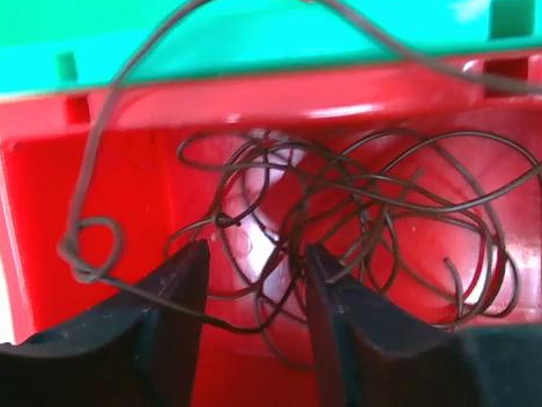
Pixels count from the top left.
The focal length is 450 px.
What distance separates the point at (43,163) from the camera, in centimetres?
12.4 centimetres
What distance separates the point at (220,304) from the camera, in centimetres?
18.7 centimetres
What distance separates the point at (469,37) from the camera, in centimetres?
7.5 centimetres
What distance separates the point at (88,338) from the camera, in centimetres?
7.4 centimetres
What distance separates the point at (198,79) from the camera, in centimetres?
9.2 centimetres
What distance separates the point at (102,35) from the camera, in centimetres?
9.5 centimetres
